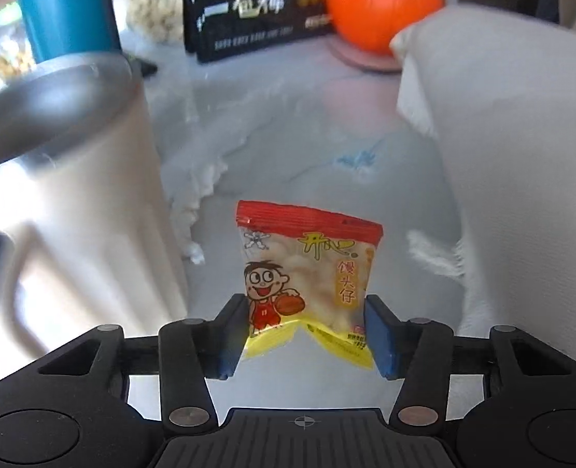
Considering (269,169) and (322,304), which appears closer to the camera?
(322,304)

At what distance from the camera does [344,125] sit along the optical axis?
1.106 feet

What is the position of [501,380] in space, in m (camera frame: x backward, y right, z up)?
(-0.066, 0.042, -0.030)

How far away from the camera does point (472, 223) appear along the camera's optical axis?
0.148m

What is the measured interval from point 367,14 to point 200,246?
13.28 inches

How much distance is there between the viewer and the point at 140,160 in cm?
12.8

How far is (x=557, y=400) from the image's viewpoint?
55 mm

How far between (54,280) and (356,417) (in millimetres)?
109

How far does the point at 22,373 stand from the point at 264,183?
0.778 ft

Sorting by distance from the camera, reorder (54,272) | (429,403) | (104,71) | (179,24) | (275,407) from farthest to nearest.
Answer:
(179,24), (275,407), (104,71), (54,272), (429,403)

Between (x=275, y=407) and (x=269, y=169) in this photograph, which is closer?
(x=275, y=407)

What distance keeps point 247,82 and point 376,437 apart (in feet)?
1.334

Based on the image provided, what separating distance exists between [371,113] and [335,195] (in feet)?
0.399

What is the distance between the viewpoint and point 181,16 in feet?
1.389

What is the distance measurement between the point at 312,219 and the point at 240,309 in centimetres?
4.0

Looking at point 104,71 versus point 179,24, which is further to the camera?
point 179,24

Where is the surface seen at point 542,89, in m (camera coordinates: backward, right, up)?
(-0.161, 0.133, 0.074)

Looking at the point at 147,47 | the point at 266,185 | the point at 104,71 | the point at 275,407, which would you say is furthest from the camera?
the point at 147,47

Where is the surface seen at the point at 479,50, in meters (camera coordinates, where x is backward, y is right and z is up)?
(-0.198, 0.117, 0.111)

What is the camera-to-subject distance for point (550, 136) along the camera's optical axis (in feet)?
0.434

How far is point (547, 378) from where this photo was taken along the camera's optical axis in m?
0.062

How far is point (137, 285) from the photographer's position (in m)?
0.150

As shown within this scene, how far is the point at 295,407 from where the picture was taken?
0.179m
